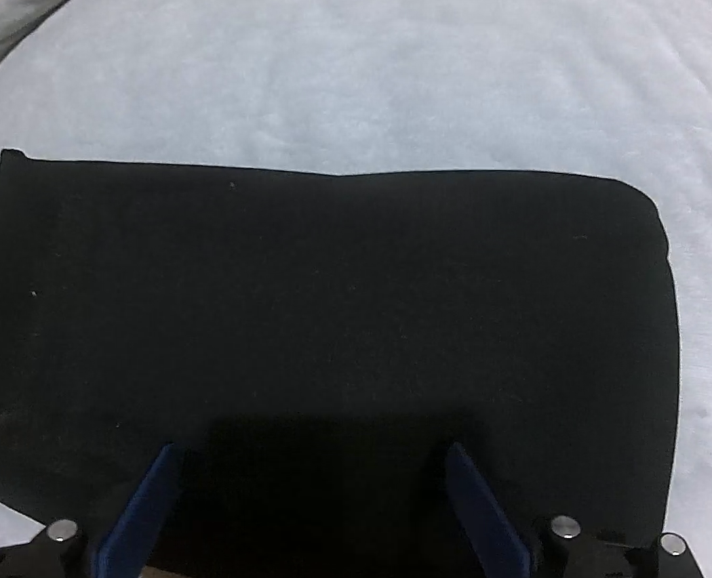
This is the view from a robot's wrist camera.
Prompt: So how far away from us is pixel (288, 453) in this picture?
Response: About 13.1 cm.

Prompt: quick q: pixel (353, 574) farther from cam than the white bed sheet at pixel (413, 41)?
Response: No.

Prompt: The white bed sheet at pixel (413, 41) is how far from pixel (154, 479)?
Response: About 25.6 cm.

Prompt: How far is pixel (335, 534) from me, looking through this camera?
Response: About 12.0 cm.

